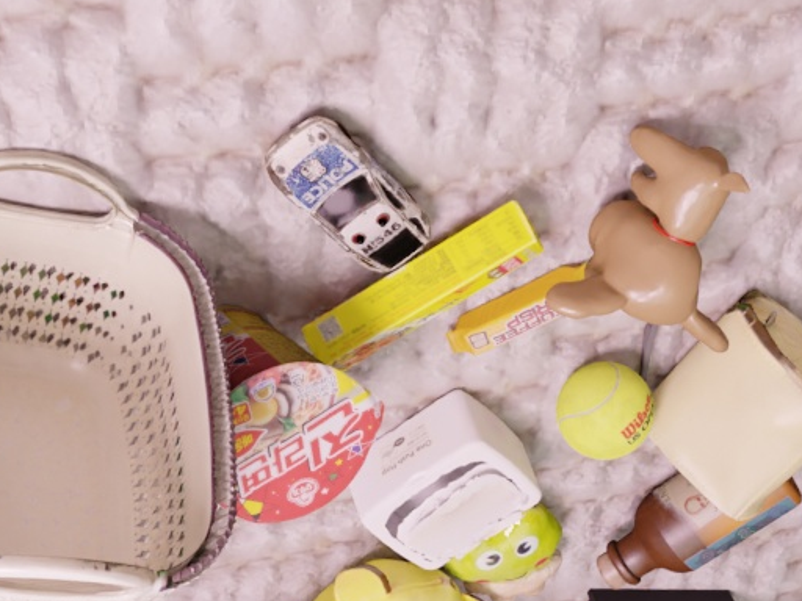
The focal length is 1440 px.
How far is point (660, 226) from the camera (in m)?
0.784
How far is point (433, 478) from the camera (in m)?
0.920
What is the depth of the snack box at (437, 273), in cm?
84.8
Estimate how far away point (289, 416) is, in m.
0.768
